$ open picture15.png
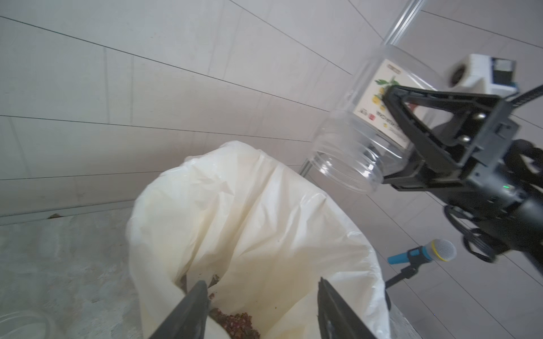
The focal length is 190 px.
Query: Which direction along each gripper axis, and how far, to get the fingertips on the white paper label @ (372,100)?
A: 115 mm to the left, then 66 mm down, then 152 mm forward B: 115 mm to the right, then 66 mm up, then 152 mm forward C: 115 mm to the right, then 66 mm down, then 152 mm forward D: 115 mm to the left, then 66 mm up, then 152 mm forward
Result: B
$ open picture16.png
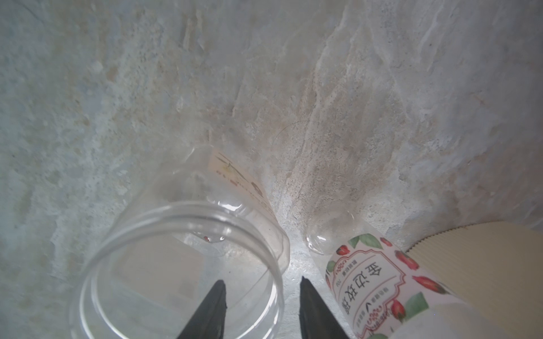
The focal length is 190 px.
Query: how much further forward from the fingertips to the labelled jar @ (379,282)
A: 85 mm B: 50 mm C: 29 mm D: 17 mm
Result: D
